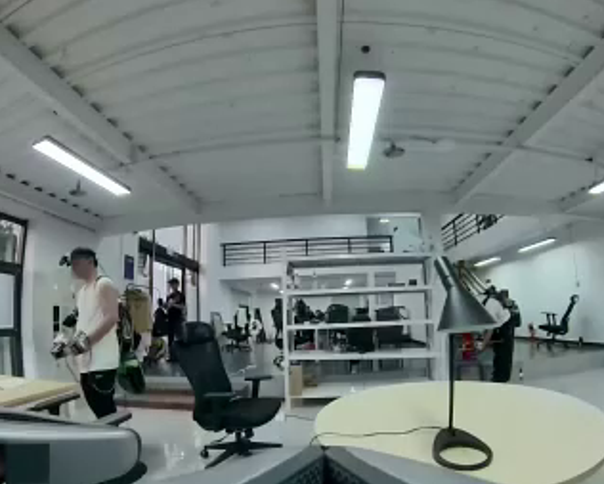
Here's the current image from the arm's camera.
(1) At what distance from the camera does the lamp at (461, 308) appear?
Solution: About 0.61 meters
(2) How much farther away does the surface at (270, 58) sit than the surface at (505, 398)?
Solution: About 1.18 meters
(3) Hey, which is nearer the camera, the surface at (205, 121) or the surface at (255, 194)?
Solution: The surface at (205, 121)
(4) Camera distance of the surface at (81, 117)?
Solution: About 2.26 meters
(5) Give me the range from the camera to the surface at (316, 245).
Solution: About 5.58 meters
